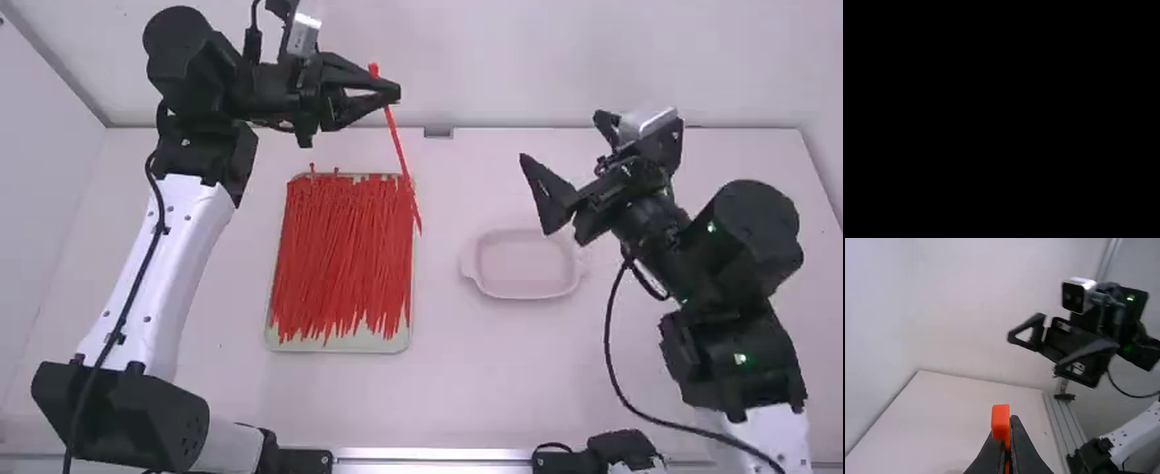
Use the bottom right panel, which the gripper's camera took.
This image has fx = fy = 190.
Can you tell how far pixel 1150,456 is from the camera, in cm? About 127.0 centimetres
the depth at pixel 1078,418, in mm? About 1153 millimetres
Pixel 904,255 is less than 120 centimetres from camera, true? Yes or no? Yes
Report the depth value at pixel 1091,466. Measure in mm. About 485 millimetres
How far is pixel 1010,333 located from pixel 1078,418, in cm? About 105.1 centimetres
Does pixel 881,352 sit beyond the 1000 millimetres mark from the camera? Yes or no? No
